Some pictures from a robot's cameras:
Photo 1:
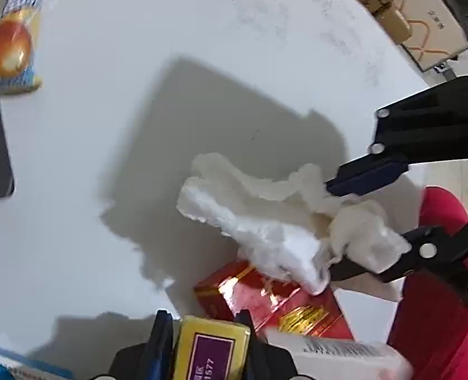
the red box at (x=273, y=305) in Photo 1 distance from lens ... 14.3 cm
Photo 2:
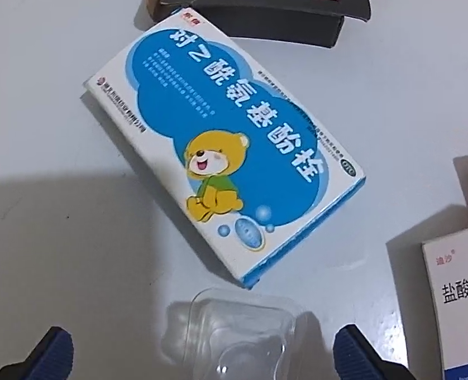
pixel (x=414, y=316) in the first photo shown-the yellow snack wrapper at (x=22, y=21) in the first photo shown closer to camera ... the yellow snack wrapper at (x=22, y=21) in the first photo shown
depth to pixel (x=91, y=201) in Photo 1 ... 13.2 cm
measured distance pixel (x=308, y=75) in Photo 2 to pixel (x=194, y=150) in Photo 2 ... 7.2 cm
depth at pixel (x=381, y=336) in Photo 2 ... 12.1 cm
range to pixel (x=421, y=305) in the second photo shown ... 12.4 cm
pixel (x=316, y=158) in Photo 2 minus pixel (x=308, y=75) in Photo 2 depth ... -3.5 cm
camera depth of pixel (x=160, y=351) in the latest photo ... 12.2 cm
